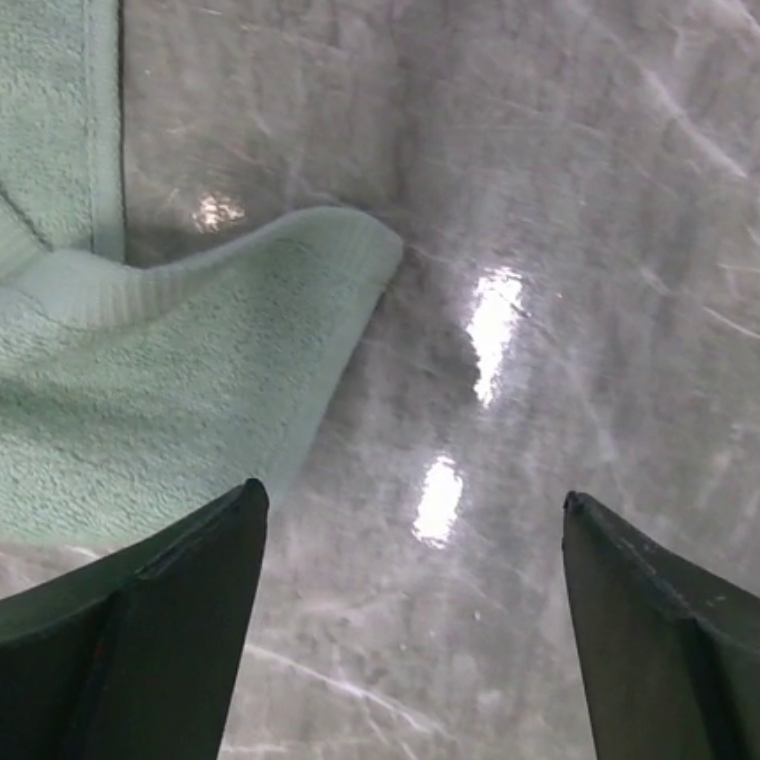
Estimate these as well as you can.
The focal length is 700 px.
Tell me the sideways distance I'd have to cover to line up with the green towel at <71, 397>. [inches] Roughly 3.7 inches left.
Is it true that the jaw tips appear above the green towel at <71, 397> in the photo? No.
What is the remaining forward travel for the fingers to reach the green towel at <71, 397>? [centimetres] Approx. 4.1 centimetres.
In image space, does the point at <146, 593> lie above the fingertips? No.
